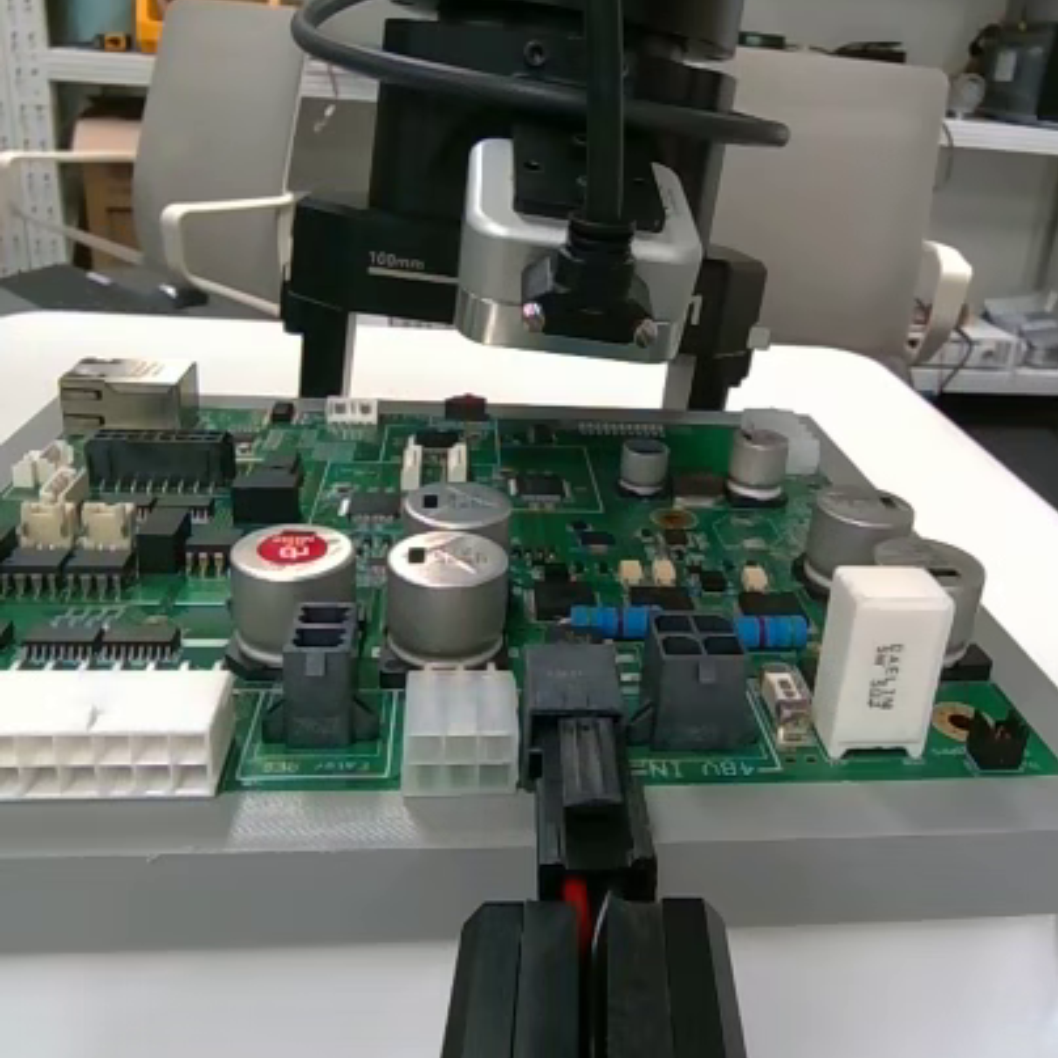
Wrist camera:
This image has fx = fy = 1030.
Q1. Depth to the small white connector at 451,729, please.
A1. 5.0 in.

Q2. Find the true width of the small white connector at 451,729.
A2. 0.5 in.

